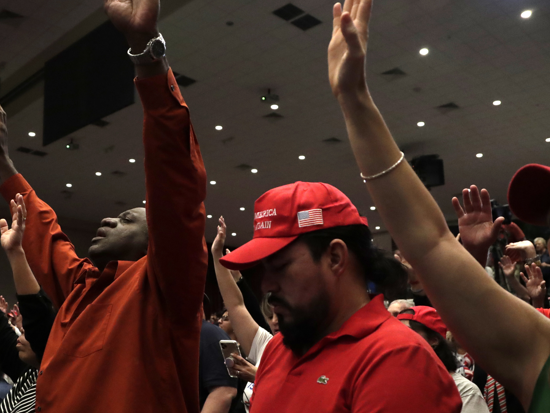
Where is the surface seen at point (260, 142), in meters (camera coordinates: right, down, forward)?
(-0.30, -1.33, 12.00)

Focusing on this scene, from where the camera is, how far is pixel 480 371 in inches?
120

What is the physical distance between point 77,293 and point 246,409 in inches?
58.3

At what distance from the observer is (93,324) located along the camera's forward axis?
66.7 inches

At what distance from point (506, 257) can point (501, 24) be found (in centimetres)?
578

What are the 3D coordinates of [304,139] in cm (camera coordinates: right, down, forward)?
(61, -138, 1176)

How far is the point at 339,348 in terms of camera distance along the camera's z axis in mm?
1291

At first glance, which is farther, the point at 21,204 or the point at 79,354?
the point at 21,204

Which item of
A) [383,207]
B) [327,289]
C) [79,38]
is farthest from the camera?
[79,38]

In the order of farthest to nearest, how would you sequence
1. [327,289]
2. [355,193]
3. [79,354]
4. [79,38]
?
[355,193]
[79,38]
[79,354]
[327,289]

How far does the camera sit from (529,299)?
324 centimetres

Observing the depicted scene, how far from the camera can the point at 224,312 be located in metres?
9.26

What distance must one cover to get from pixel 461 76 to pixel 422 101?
1.00 m

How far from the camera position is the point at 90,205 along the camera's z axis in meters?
16.7

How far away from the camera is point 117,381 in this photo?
1556mm

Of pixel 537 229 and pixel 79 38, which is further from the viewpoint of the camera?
pixel 537 229

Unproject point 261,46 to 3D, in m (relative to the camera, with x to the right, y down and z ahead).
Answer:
(-0.20, -2.33, 8.35)

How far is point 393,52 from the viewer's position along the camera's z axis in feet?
27.7

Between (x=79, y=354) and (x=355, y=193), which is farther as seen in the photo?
(x=355, y=193)

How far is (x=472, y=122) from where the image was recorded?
10828 mm

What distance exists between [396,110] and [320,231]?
367 inches

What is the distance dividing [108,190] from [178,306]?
1439 cm

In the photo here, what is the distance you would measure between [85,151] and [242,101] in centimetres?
423
